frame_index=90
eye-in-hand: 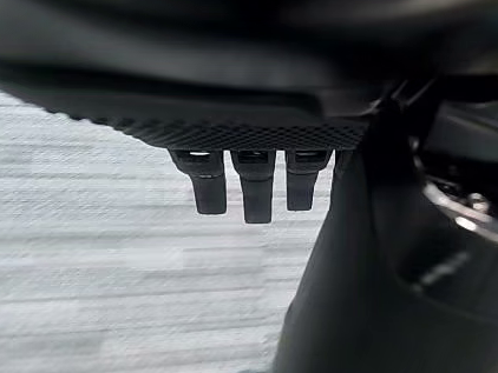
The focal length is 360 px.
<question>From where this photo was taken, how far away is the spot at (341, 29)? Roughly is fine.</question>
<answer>5 cm.</answer>
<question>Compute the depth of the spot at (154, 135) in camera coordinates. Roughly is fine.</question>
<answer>9 cm.</answer>
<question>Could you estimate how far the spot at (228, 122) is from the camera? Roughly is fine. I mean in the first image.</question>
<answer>7 cm.</answer>
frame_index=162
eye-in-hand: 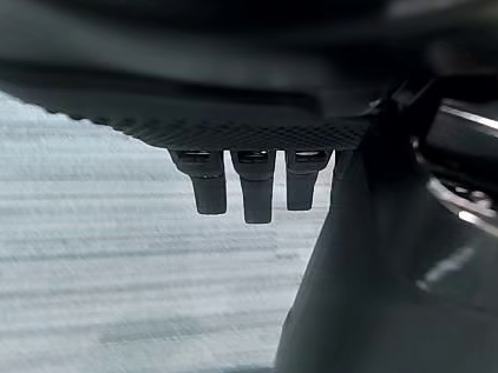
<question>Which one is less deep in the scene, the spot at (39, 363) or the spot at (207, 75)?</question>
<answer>The spot at (207, 75).</answer>
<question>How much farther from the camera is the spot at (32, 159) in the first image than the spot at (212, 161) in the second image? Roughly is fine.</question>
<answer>49 cm.</answer>
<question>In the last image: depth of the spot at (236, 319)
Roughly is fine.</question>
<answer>60 cm.</answer>
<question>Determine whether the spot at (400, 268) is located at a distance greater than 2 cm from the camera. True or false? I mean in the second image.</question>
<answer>True.</answer>
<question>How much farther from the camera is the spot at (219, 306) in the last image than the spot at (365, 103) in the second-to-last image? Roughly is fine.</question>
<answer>54 cm.</answer>
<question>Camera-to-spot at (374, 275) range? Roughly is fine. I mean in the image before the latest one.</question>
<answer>7 cm.</answer>
